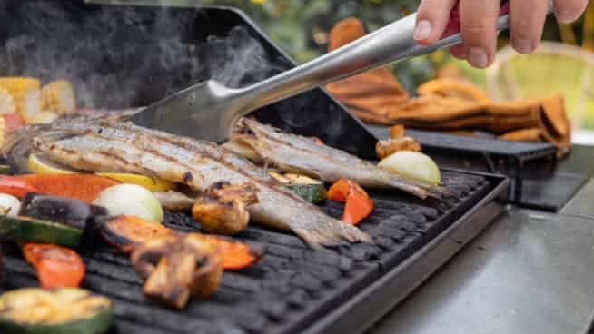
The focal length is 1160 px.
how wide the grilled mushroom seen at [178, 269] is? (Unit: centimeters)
~3.7 centimetres.

